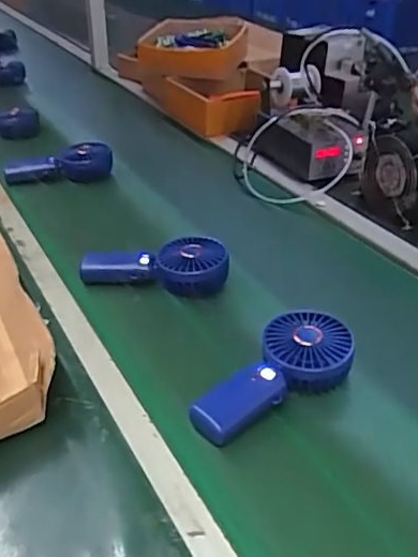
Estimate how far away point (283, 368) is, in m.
0.56
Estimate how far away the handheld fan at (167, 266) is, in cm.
76.0
